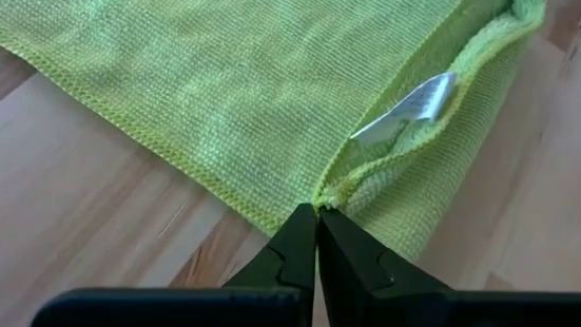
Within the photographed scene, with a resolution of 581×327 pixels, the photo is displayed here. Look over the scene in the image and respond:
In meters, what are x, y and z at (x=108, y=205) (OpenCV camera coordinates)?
(-0.062, 0.014, 0.116)

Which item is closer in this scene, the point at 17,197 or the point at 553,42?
the point at 17,197

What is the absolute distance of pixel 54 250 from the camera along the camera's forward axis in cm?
10.9

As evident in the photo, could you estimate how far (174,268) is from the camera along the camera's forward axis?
11.3 cm

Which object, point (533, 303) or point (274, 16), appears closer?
point (533, 303)

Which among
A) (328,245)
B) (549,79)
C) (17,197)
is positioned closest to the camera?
(328,245)

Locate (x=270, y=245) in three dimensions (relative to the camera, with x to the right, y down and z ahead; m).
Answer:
(-0.004, 0.018, 0.077)

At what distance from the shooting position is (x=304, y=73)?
0.138 metres

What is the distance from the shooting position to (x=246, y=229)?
0.119 m

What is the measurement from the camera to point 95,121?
0.401 feet

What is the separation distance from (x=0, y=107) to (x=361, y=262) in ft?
0.438

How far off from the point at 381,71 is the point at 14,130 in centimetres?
14.0

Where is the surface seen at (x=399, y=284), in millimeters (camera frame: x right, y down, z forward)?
(19, 21, 60)

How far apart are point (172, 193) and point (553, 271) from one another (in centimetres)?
15.3

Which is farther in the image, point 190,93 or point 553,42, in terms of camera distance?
point 553,42

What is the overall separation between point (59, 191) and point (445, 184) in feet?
0.450

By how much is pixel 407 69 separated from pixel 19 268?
0.155 metres

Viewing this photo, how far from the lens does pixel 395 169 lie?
0.411 ft

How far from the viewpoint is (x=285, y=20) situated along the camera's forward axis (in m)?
0.146

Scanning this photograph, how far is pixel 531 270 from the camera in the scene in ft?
0.445

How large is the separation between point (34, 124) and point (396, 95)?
135 millimetres

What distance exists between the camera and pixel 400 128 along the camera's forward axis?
0.131 metres

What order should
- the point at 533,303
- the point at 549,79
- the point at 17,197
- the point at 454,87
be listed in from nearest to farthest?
1. the point at 533,303
2. the point at 17,197
3. the point at 454,87
4. the point at 549,79
